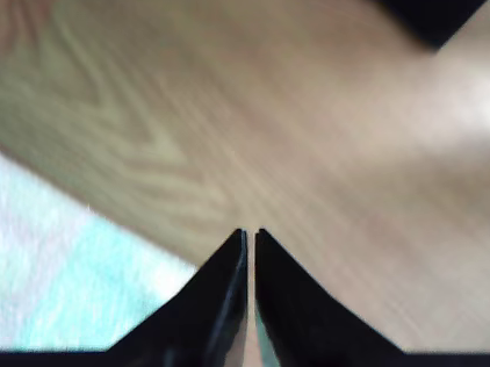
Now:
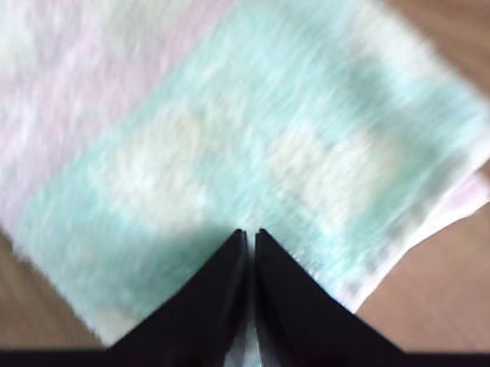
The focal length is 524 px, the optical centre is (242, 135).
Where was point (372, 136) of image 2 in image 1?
hidden
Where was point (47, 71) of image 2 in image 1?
out of view
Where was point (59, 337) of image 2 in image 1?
out of view
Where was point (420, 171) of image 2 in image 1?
hidden
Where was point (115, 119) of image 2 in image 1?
out of view
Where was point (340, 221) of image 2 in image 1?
out of view
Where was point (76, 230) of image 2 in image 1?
out of view
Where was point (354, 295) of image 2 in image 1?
out of view
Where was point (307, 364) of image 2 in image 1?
on the gripper
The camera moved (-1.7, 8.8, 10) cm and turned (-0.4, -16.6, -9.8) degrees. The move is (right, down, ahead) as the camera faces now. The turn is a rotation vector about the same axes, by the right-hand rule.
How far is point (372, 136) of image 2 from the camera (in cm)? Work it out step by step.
Match in image 1: hidden, so can't triangulate
Depth: about 14.8 cm
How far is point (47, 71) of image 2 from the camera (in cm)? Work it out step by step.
Match in image 1: out of view, so can't triangulate
Depth: about 16.5 cm
